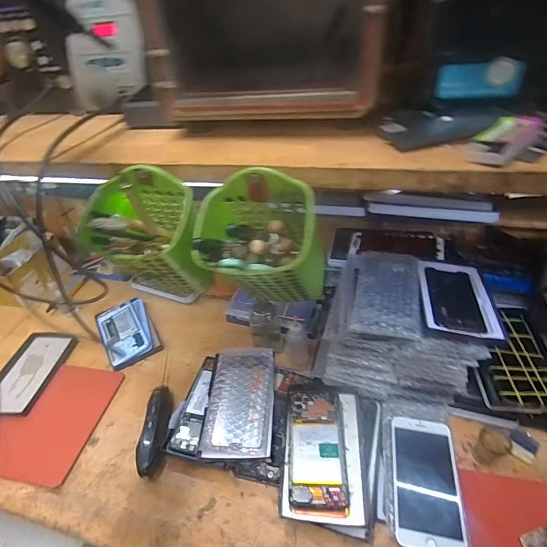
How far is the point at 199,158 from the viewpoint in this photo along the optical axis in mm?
328

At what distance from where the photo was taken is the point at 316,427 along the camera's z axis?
1.544ft

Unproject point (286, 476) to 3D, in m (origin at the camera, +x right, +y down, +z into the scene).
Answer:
(0.016, 0.259, 0.424)

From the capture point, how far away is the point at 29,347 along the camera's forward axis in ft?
2.210

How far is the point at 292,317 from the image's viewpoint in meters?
0.676

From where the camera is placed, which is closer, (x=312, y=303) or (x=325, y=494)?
(x=325, y=494)

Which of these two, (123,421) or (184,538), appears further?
(123,421)

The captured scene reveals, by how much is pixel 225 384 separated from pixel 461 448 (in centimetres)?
34.8

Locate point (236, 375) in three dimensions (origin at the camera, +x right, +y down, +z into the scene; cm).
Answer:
(-5.8, 16.1, 53.3)

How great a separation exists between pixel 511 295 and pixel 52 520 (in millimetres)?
763

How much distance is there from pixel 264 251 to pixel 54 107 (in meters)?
0.407

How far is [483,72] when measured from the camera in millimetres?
318

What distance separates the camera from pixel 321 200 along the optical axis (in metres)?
0.606

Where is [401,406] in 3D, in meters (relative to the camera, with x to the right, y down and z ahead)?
(0.187, 0.198, 0.509)

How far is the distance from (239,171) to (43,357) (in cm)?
59.9

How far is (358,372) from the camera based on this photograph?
0.513 m

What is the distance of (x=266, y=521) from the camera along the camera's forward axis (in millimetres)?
425

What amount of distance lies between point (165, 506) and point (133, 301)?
0.429 meters

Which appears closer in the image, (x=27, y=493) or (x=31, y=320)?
(x=27, y=493)

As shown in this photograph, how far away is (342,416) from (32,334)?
64.9 cm

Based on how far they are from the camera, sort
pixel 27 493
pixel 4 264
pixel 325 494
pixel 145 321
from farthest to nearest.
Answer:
pixel 4 264
pixel 145 321
pixel 27 493
pixel 325 494

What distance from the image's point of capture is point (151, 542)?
0.410 m

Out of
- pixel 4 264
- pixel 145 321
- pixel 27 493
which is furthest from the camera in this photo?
pixel 4 264
